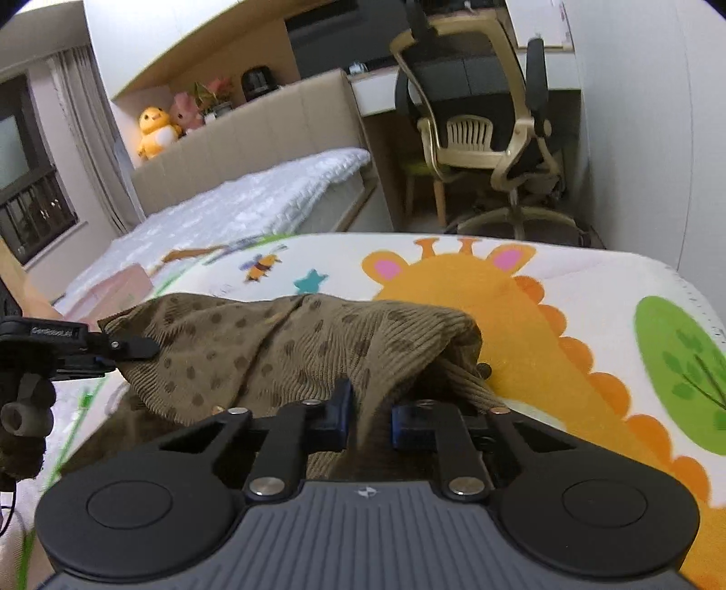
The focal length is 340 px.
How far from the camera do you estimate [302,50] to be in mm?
1309

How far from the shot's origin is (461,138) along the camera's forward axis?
1.003m

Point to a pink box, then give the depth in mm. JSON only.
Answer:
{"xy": [114, 291], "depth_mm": 502}

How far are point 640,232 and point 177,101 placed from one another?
2.444m

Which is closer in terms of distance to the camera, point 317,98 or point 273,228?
point 273,228

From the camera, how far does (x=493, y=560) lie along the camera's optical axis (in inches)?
1.60

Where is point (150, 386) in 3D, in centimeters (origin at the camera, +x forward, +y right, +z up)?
(18.5, -14.2, -5.0)

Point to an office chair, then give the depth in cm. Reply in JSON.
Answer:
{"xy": [490, 136], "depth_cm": 91.5}

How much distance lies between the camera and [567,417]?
168 millimetres

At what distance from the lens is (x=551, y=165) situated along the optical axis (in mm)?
887

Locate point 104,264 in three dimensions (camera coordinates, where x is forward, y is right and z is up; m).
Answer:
(1.087, -1.093, 0.188)

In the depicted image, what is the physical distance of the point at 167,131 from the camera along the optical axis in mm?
1595

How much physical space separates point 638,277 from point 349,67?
5.103 ft

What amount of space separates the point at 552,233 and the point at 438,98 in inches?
27.90

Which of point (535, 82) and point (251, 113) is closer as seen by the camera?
point (535, 82)

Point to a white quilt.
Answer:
(254, 204)

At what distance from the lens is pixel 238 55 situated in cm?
145.7

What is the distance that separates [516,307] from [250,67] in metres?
2.041

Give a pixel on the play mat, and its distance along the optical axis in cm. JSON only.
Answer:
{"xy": [567, 309], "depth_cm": 23.1}

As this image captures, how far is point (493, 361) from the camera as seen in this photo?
0.221 metres

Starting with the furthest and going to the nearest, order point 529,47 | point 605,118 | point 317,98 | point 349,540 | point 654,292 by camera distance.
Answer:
point 317,98
point 605,118
point 529,47
point 654,292
point 349,540
